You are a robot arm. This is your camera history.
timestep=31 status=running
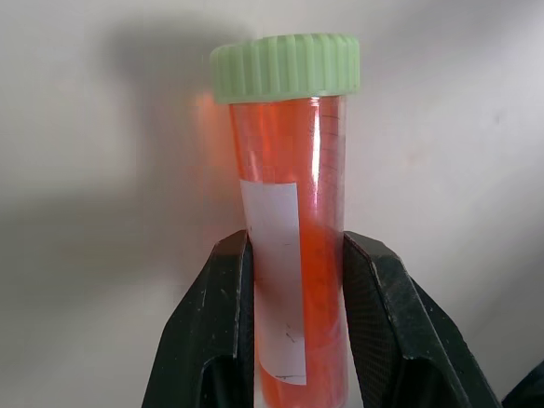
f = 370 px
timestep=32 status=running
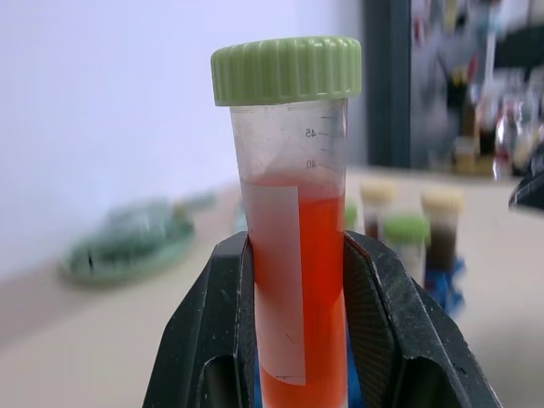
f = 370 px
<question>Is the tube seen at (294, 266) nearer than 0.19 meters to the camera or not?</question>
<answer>yes</answer>
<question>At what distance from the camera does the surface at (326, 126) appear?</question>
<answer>I'd say 0.079 meters.</answer>
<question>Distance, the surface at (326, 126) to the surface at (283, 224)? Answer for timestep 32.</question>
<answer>I'd say 0.024 meters.</answer>
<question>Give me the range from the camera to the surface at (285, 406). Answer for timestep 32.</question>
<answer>Roughly 0.103 meters from the viewpoint.</answer>
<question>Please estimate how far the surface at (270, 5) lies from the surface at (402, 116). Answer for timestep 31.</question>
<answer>~0.058 meters</answer>
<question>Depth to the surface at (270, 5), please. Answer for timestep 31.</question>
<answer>0.105 meters from the camera.</answer>
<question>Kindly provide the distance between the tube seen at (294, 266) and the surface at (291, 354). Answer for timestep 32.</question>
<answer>0.026 meters or so.</answer>
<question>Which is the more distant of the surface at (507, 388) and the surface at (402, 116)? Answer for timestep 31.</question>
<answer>The surface at (507, 388), it's more distant.</answer>
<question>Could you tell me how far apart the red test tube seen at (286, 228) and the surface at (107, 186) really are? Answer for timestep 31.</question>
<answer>Roughly 0.051 meters in a straight line.</answer>
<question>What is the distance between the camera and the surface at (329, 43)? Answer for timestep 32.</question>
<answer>The surface at (329, 43) sits about 0.071 meters away.</answer>
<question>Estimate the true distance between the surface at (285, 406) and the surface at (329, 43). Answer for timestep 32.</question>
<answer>Around 0.094 meters.</answer>
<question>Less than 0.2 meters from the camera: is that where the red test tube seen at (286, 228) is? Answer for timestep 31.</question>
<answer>yes</answer>
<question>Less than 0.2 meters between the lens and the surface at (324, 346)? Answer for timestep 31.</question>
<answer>yes</answer>
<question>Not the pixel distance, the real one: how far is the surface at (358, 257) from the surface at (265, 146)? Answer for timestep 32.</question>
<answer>They're about 0.032 meters apart.</answer>
